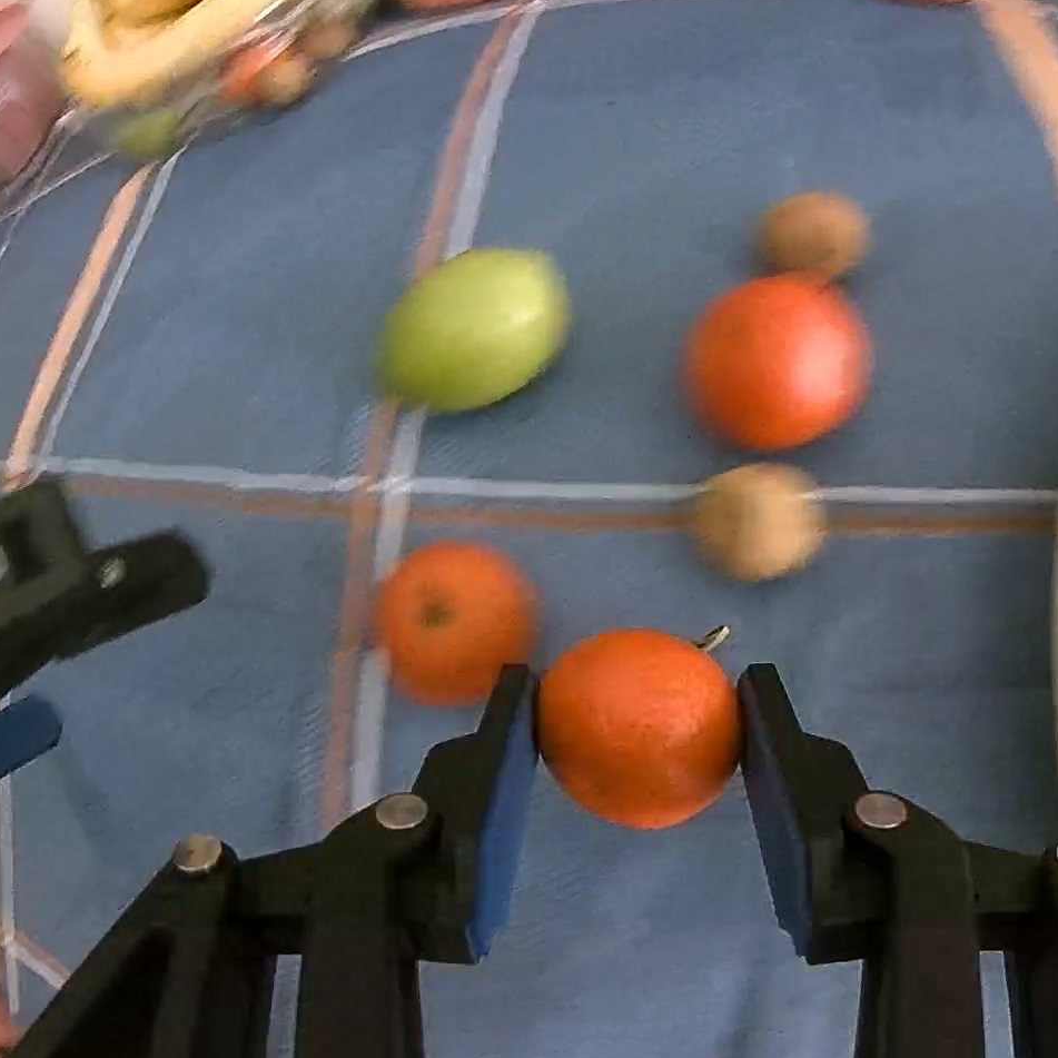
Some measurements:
What's the real length of the green fruit at <482, 324>, longest dimension?
1) 5 cm 2) 2 cm
1) 5 cm

